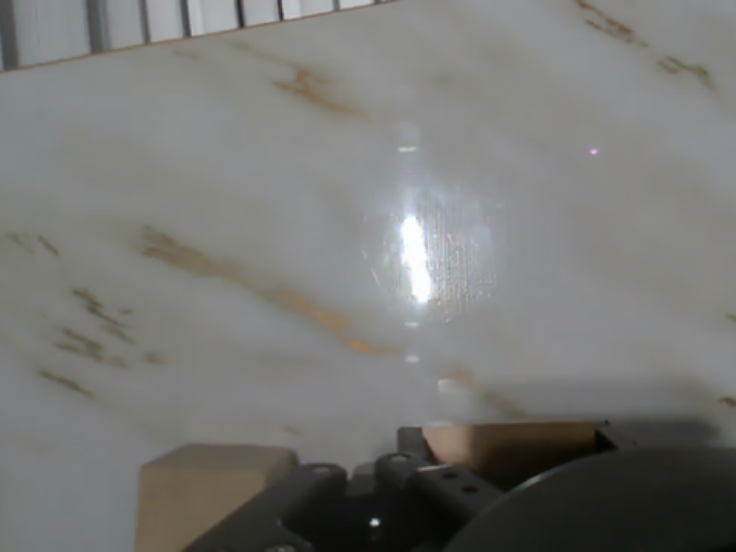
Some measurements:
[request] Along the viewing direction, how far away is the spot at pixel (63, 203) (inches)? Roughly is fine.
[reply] 13 in
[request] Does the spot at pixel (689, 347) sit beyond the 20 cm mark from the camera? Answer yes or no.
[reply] Yes
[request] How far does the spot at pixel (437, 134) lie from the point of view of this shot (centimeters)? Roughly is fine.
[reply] 31 cm
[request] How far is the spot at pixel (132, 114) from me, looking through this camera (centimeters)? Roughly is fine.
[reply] 33 cm
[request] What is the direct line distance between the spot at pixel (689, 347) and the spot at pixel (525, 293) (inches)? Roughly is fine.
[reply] 3 in
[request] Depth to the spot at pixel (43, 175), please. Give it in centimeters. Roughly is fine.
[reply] 33 cm
